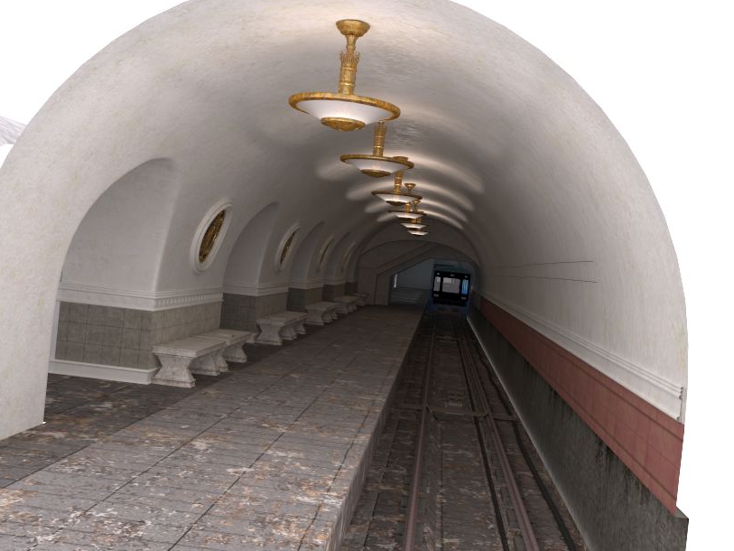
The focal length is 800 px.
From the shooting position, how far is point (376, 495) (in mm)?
10147

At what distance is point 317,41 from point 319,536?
461cm

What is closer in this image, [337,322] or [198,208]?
[198,208]

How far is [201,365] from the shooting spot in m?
11.9

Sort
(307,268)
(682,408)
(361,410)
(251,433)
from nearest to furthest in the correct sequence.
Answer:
(682,408) < (251,433) < (361,410) < (307,268)

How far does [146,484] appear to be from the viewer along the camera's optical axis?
6.27m

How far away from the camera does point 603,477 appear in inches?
339

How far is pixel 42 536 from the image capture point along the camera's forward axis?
16.4 ft

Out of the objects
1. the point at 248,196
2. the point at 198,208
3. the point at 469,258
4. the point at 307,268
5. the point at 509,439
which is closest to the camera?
the point at 198,208

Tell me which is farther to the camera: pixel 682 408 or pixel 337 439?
pixel 337 439

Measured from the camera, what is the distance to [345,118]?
6.99m

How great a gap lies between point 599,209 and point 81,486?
17.1 ft

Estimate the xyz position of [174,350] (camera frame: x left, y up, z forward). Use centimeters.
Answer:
(256, -100, 1067)

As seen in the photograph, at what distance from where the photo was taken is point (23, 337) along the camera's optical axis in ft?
24.2

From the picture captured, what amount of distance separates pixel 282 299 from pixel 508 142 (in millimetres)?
10586

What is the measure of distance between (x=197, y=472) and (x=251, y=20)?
152 inches

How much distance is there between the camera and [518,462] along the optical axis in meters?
12.8

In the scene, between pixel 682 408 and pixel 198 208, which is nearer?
pixel 682 408

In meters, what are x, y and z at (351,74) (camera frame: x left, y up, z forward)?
(0.14, 1.79, 7.12)

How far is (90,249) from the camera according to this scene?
1067 cm

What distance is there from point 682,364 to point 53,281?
5.71 metres

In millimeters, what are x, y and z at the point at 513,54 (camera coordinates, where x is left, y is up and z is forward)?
(-1168, 1763, 6389)

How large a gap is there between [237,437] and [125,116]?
334 cm
